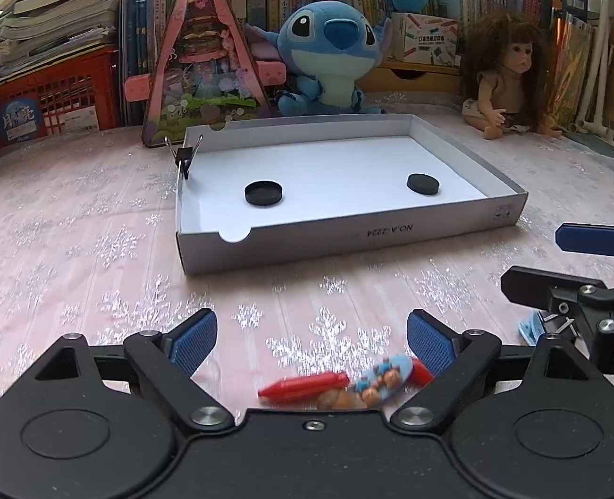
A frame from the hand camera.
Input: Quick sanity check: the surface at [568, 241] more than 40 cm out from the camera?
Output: no
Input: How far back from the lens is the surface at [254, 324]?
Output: 20.5 cm
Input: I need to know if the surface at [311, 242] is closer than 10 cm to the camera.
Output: no
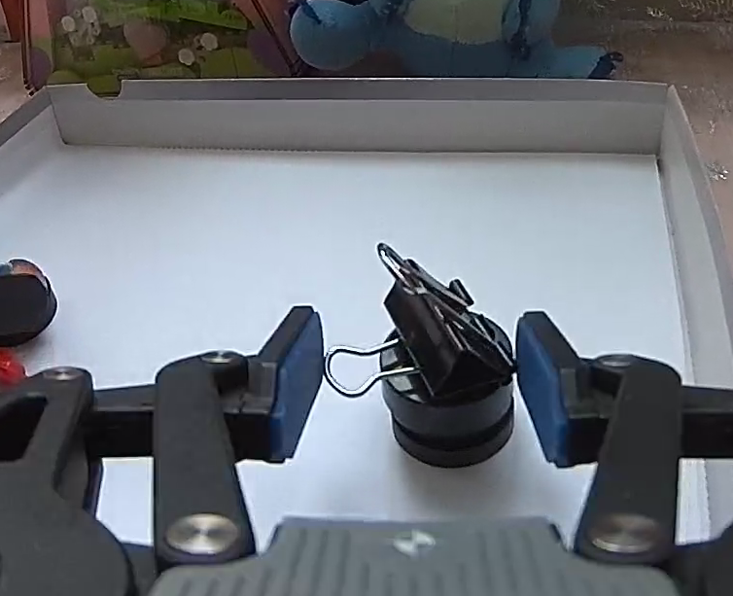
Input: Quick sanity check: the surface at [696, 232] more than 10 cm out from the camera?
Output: yes
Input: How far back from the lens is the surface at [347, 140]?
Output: 31.0 cm
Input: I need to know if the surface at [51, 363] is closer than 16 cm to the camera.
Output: no
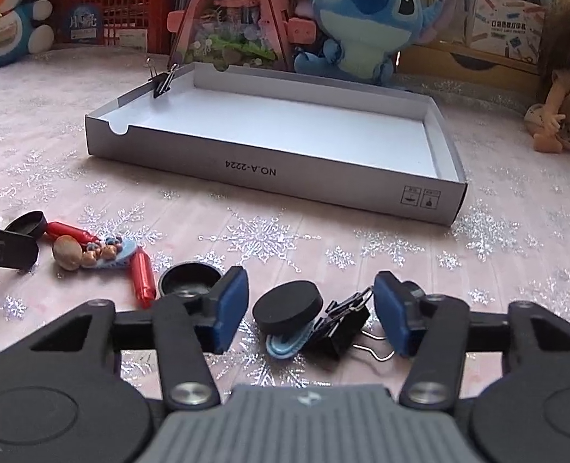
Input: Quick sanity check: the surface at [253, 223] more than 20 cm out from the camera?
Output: yes
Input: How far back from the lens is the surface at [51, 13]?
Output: 60.1 cm
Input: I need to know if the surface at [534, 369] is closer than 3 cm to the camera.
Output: no
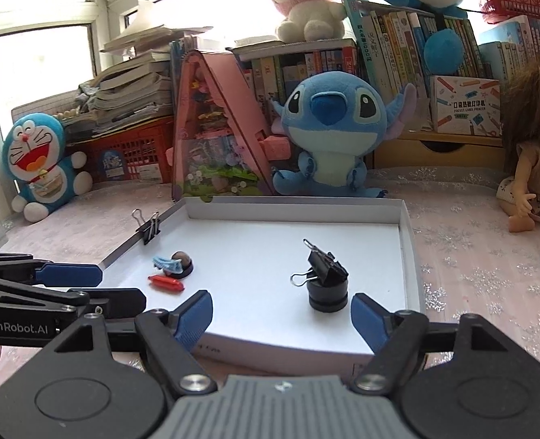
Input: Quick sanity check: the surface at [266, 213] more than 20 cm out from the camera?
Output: yes
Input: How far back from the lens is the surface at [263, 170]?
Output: 44.7 cm
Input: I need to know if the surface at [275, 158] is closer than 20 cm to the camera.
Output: no
